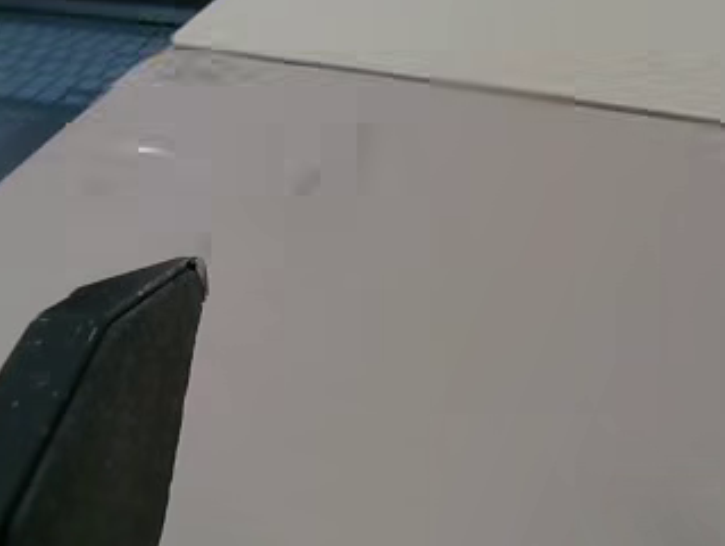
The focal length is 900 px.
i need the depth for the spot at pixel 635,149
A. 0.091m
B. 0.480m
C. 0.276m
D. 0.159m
C. 0.276m
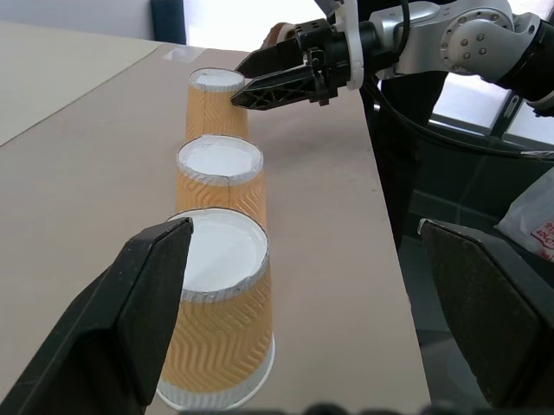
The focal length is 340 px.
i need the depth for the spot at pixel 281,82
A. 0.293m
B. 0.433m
A. 0.293m
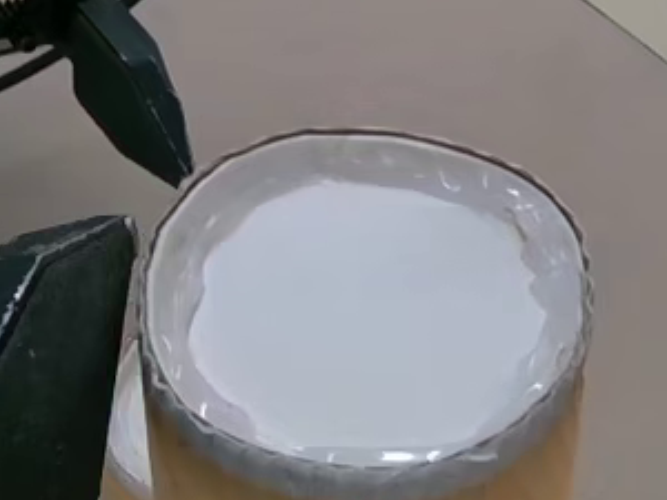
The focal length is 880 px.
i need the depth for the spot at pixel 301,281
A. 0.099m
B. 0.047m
A. 0.099m
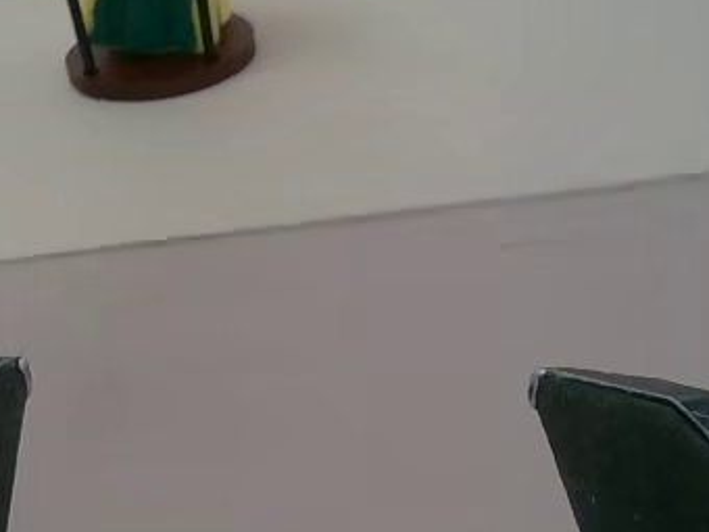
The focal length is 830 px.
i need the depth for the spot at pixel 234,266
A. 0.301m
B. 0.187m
A. 0.301m
